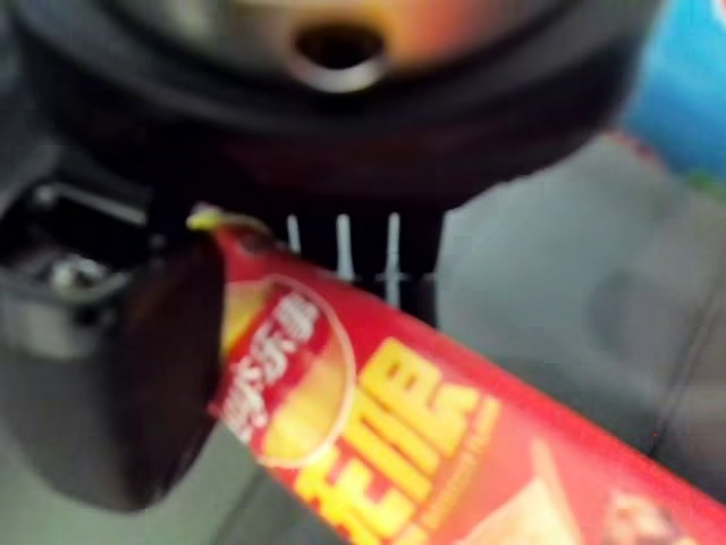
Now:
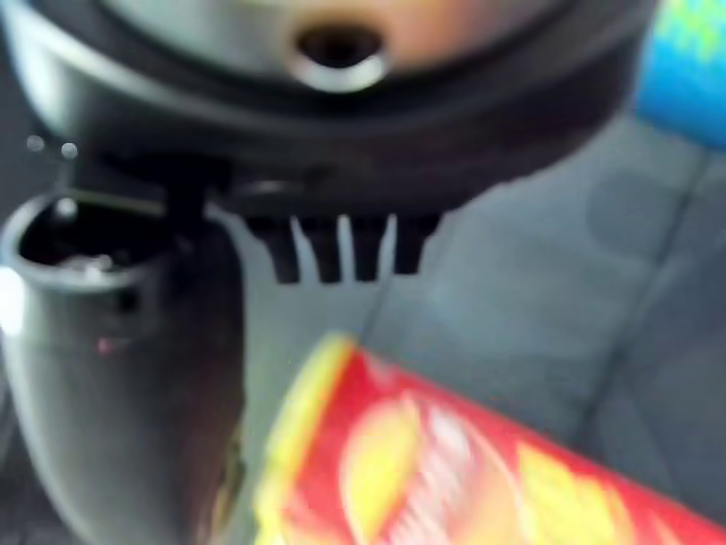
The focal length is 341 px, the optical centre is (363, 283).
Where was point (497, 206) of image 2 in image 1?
[472, 271]
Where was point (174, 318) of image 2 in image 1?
on the gripper
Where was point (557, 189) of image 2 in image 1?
[545, 264]
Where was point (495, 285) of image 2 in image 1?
hidden
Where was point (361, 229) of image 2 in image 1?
on the gripper
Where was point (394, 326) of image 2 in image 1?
hidden
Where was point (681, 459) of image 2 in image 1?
out of view
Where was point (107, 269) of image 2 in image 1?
moved
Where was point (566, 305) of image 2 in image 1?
hidden
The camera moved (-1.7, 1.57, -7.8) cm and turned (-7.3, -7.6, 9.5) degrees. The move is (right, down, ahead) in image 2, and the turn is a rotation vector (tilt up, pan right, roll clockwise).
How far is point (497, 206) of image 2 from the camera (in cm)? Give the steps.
Match in image 1: (472, 271)
Lens distortion: small
Corrected for the turn = (472, 271) rotated by (7.3, 7.6, -9.5) degrees = (519, 202)
Shift in x = 519 - 497 = 22 px
Pixels from centre = 519 - 363 = 156 px
Depth = (focal length × move right - pixels from centre × move ahead) / shift = (341 × (-1.7) - 156 × (-7.8)) / 22 = (-579.7 - (-1216.8)) / 22 = 637.1 / 22 = 29.0 cm
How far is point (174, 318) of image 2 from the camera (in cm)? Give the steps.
Match in image 1: it moves with the camera, so can't triangulate
Estimated depth ≈ 6.4 cm
